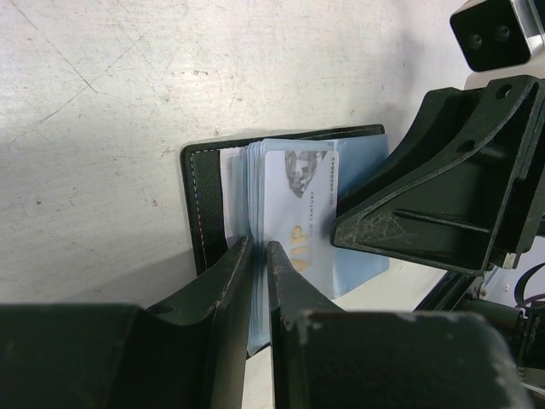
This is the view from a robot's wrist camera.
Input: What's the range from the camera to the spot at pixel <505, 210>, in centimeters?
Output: 17.7
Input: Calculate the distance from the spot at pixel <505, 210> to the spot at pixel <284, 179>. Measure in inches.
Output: 4.8
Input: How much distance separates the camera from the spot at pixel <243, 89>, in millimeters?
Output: 150
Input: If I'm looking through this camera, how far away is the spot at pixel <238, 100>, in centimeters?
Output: 14.8
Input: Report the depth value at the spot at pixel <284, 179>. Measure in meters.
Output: 0.154
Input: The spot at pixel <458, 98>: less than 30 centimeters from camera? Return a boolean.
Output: True
